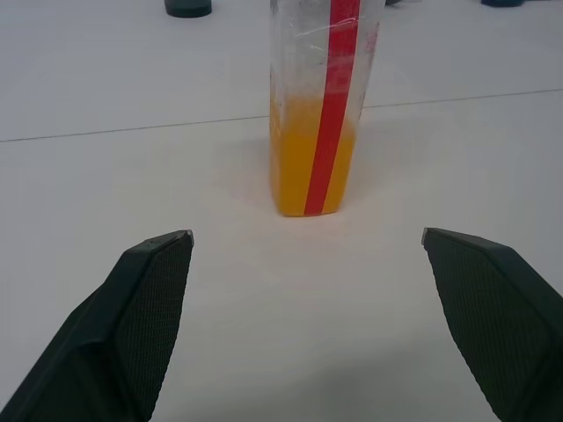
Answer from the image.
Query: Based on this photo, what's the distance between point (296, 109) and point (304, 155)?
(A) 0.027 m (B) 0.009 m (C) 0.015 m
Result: A
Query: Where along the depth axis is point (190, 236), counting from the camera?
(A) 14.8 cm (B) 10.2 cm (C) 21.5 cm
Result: B
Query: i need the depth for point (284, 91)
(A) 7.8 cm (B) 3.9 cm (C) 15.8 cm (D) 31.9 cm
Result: C
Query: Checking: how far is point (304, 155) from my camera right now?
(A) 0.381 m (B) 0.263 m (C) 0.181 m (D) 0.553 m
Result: C
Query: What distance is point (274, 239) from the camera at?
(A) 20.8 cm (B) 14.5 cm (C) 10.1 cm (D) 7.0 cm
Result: A
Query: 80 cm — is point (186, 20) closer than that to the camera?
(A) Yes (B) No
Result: A
